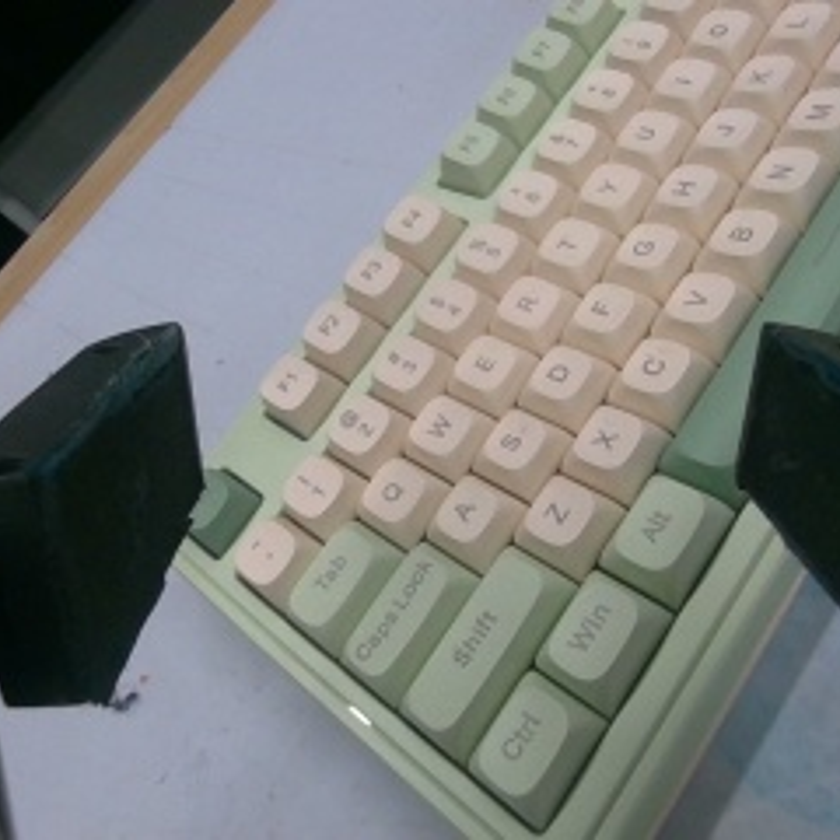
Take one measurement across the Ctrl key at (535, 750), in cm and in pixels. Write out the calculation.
True span ≈ 1.6 cm
Edge pixels: (496, 724), (574, 776)
Span in pixels = √((574 - 496)² + (776 - 724)²) = 94 px
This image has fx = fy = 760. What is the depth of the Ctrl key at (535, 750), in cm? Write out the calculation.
Distance from the camera = focal length · true span / span in pixels = 760 · 1.6 / 94 = 12.9 cm
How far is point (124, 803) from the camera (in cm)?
20.4
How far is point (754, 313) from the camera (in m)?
0.161
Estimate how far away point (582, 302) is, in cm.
18.0
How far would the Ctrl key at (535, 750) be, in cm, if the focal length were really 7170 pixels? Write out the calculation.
Distance from the camera = focal length · true span / span in pixels = 7170 · 1.6 / 94 = 122.0 cm
